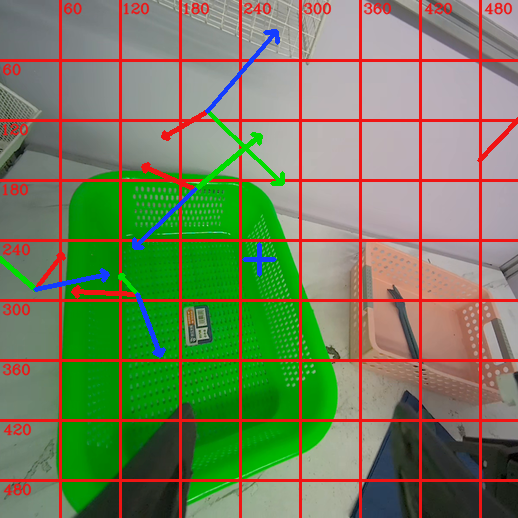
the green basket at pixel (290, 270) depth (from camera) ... 41.2 centimeters.
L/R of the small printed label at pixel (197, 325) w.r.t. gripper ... Left.
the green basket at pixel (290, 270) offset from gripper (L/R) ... 0.5 centimeters to the left.
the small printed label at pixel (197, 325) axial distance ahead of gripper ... 27.0 centimeters.
